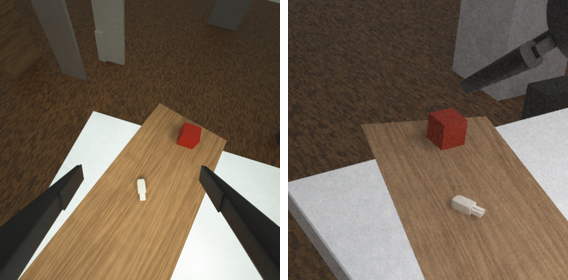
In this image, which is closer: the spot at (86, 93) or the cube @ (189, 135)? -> cube @ (189, 135)
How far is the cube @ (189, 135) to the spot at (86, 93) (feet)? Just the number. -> 4
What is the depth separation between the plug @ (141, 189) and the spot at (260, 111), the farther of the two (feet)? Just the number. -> 4
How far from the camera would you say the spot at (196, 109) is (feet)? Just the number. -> 5
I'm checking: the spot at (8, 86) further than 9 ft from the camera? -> nope
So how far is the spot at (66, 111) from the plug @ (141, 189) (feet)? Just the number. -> 4
